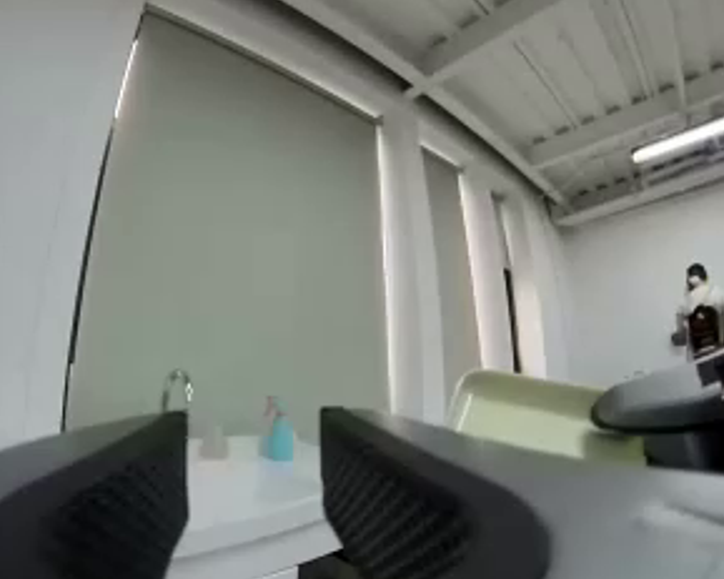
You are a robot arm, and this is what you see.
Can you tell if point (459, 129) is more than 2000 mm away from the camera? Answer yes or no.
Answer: Yes.
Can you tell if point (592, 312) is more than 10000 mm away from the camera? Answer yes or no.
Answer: No.
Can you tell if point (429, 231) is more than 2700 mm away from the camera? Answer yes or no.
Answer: No.
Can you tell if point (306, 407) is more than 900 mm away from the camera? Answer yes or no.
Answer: Yes.
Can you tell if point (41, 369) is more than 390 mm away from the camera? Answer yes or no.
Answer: Yes.
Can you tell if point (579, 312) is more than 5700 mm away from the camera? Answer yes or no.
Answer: No.
